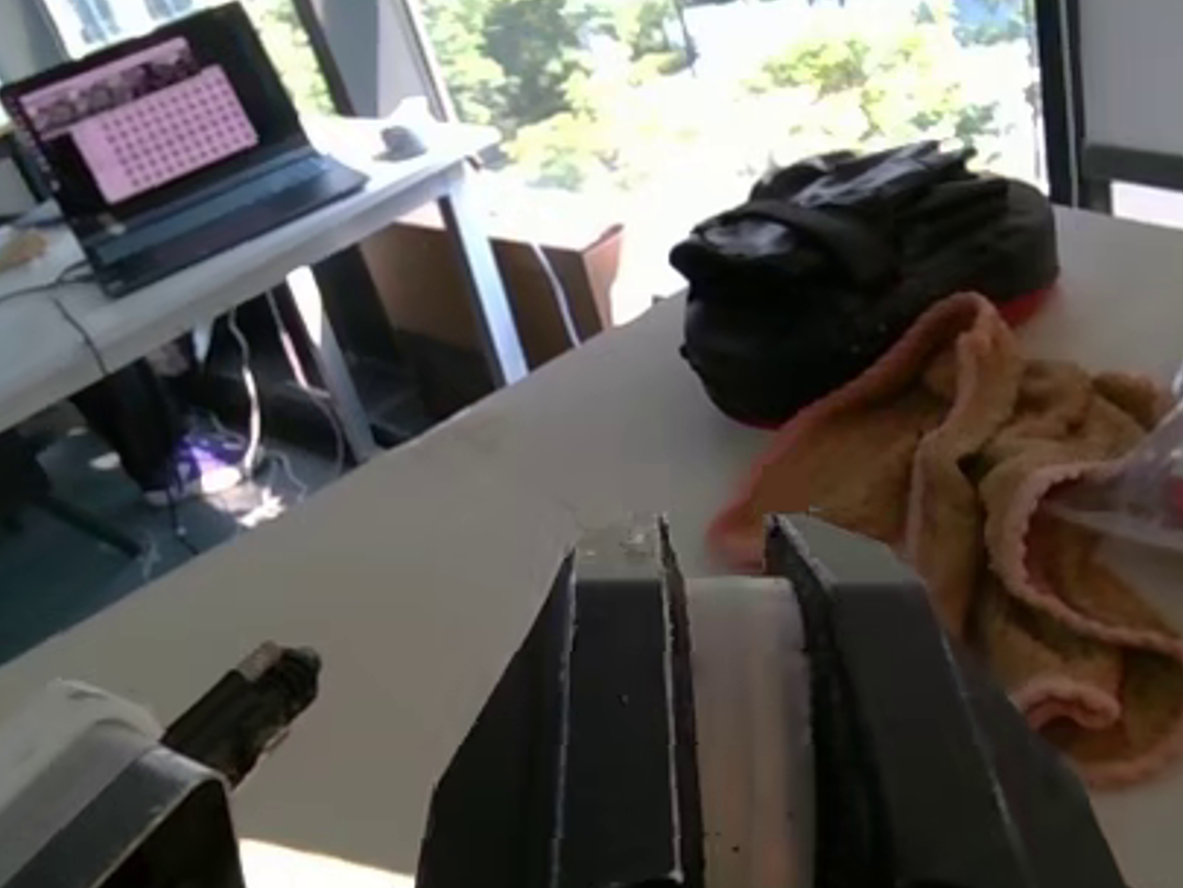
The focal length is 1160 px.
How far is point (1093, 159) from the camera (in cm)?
100.3
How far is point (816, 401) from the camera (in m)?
0.574
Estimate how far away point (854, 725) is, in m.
0.070
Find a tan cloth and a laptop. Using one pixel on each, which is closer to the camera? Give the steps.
Tan cloth: pixel (936, 454), depth ≈ 50.0 cm
Laptop: pixel (170, 147), depth ≈ 152.9 cm
Comparison: 50.0 < 152.9
Closer to the camera: tan cloth
